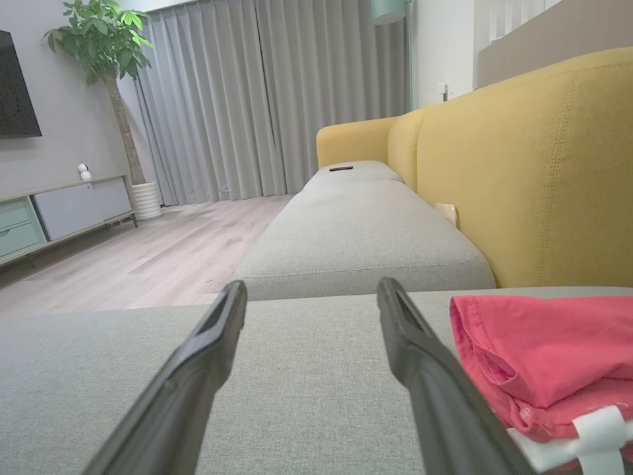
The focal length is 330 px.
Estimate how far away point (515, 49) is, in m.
1.156
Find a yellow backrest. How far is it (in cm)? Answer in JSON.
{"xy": [572, 156], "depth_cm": 48.0}
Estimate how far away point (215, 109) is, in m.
3.619
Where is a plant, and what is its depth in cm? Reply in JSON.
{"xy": [100, 38], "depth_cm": 268.1}
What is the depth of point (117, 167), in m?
3.275
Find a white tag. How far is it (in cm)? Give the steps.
Pixel: (601, 426)
Edges: (581, 446), (626, 439)
Apparent size = √((626 − 581)² + (446 − 439)²) = 46 px
Actual size ≈ 2.5 cm
Distance from the camera = focal length × actual size ÷ apparent size = 330 × 2.5 ÷ 46 = 17.9 cm
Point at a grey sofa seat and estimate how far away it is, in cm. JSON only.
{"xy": [355, 233], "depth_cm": 77.2}
